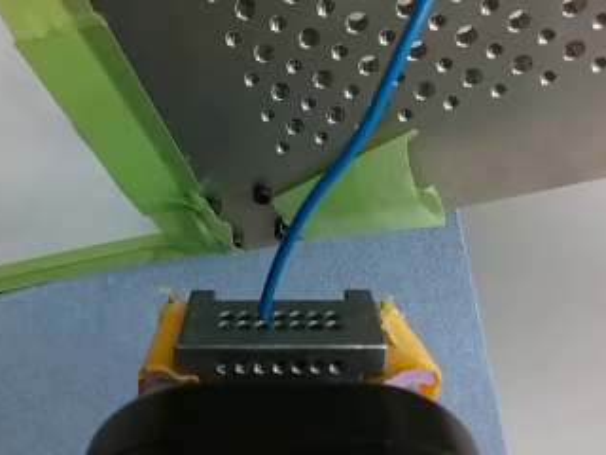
Comparing how far point (161, 285) and point (593, 46) are from the camera, the nearer is point (593, 46).
Measured from the camera, point (59, 253) is 14 inches away.
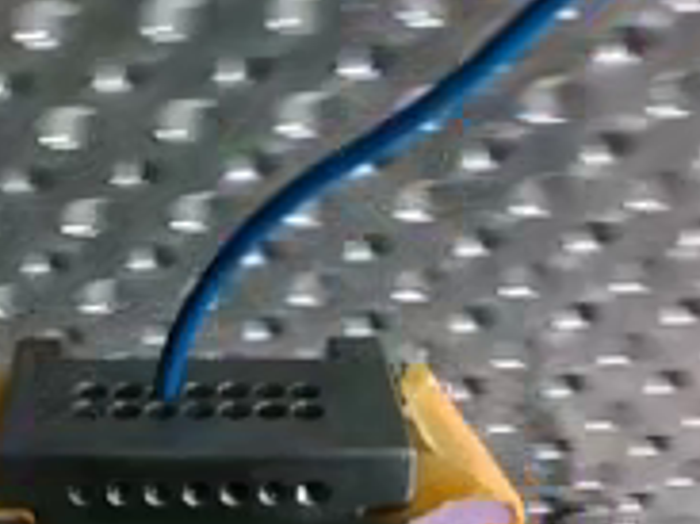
Comparing how far point (361, 212) and point (330, 487) are from the camera, the nearer is point (330, 487).
Measured from the camera, point (151, 411) is 4 inches away.
